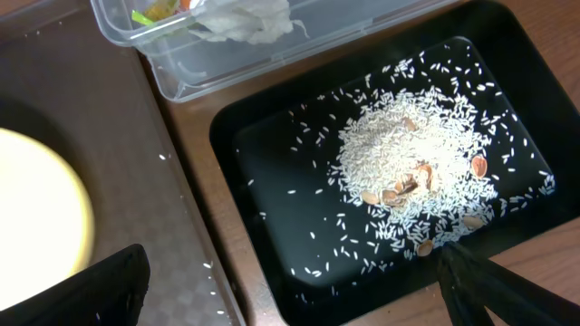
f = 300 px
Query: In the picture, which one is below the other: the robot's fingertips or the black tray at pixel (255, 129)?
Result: The robot's fingertips.
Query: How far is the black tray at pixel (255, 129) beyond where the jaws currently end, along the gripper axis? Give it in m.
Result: About 0.190 m.
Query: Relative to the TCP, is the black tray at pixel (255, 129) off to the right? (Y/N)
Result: N.
